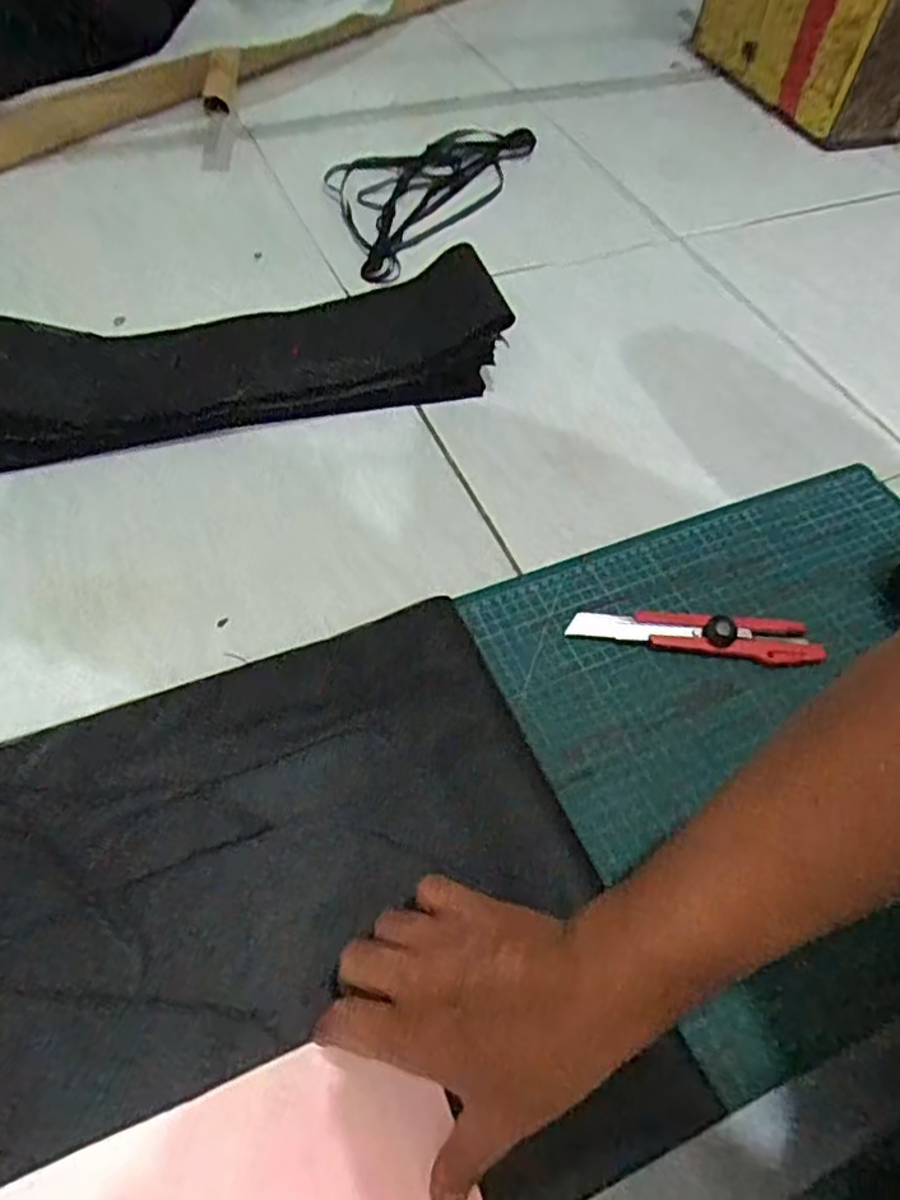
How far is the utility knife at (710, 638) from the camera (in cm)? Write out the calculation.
Edge pixels: (565, 628), (826, 650)
Physical size across the line of sight ≈ 18.9 cm
Apparent size = √((826 - 565)² + (650 - 628)²) = 262 px
Focal length ≈ 740 px
Depth = focal length × physical size / apparent size = 740 × 18.9 / 262 = 53.4 cm
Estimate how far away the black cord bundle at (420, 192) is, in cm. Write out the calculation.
Edge pixels: (341, 218), (536, 141)
Physical size across the line of sight ≈ 24.6 cm
Apparent size = √((536 - 341)² + (218 - 141)²) = 210 px
Depth = focal length × physical size / apparent size = 740 × 24.6 / 210 = 86.7 cm
